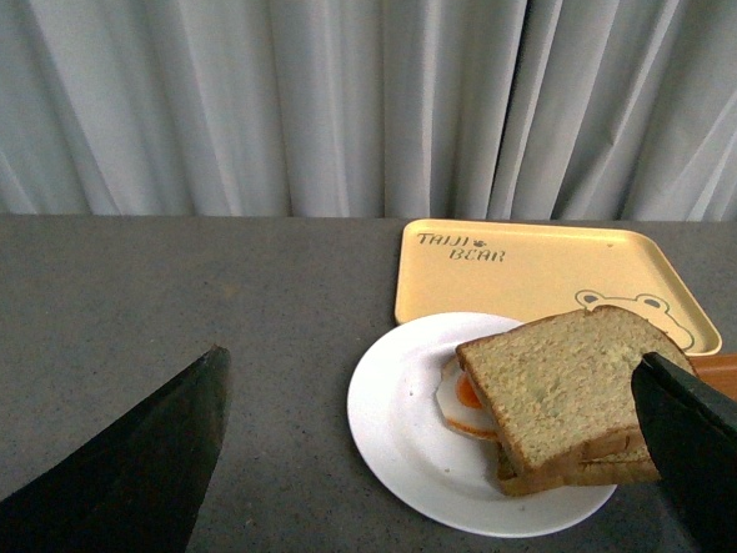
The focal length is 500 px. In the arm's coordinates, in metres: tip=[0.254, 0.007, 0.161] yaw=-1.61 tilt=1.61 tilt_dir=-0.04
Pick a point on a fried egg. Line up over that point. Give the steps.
Fried egg: at (459, 398)
Going straight down, the gripper lands: below the image
Gap right in the image ~ 0.055 m
Gap up in the image ~ 0.210 m
Image right, in the arm's axes = (cos(yaw), sin(yaw)) = (cos(-1.61), sin(-1.61)) = (-0.039, -0.999)
Image up, in the arm's axes = (-sin(yaw), cos(yaw)) = (0.999, -0.039)
Move = gap right * image right + gap up * image up = 0.055 * (-0.039, -0.999) + 0.210 * (0.999, -0.039) = (0.208, -0.063) m
New position = tip + move = (0.254, 0.007) + (0.208, -0.063) = (0.462, -0.056) m
Distance to move = sqrt(0.208**2 + (-0.063)**2) = 0.217 m
Lined up to begin with (within 0.02 m)? 0.217 >= 0.02, so no
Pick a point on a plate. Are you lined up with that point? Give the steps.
Plate: at (397, 455)
Going straight down, the gripper lands: below the image
Gap right in the image ~ 0.006 m
Gap up in the image ~ 0.166 m
Image right, in the arm's axes = (cos(yaw), sin(yaw)) = (cos(-1.61), sin(-1.61)) = (-0.039, -0.999)
Image up, in the arm's axes = (-sin(yaw), cos(yaw)) = (0.999, -0.039)
Move = gap right * image right + gap up * image up = 0.006 * (-0.039, -0.999) + 0.166 * (0.999, -0.039) = (0.166, -0.012) m
New position = tip + move = (0.254, 0.007) + (0.166, -0.012) = (0.420, -0.005) m
Distance to move = sqrt(0.166**2 + (-0.012)**2) = 0.166 m
Lined up (within 0.02 m)? 0.166 >= 0.02, so no
